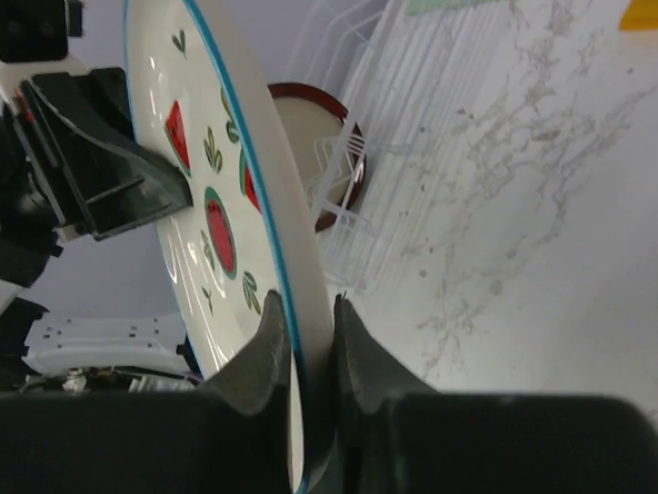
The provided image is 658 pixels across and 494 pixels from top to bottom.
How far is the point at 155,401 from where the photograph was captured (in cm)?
3.4

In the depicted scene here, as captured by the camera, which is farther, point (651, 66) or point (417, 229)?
point (417, 229)

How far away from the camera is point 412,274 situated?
0.455m

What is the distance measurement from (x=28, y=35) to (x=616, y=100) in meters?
0.399

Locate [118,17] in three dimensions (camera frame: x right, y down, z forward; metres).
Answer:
(-0.325, -0.354, 0.658)

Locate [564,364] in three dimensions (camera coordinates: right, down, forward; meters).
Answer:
(0.158, 0.079, 0.292)

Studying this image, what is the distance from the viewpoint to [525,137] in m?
0.384

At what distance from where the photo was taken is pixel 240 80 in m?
0.096

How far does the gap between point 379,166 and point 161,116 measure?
15.60 inches

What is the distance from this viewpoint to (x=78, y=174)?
0.827ft

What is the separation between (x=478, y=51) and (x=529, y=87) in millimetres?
109

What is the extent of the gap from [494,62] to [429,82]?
0.105 m

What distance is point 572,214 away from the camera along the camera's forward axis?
322 mm

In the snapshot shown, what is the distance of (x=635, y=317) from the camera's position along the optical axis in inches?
10.39

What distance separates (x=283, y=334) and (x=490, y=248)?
31.2 cm

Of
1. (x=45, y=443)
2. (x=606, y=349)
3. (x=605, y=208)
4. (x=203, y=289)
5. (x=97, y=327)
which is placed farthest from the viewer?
(x=97, y=327)

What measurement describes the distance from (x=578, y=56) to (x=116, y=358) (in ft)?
1.903

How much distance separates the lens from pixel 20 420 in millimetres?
33

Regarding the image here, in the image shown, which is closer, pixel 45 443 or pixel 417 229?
pixel 45 443

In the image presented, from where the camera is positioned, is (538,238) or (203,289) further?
(538,238)

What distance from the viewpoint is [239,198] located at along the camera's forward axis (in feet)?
0.559

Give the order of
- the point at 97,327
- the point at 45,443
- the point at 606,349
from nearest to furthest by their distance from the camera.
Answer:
the point at 45,443 → the point at 606,349 → the point at 97,327

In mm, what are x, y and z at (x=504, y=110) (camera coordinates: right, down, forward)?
(169, -132, 418)
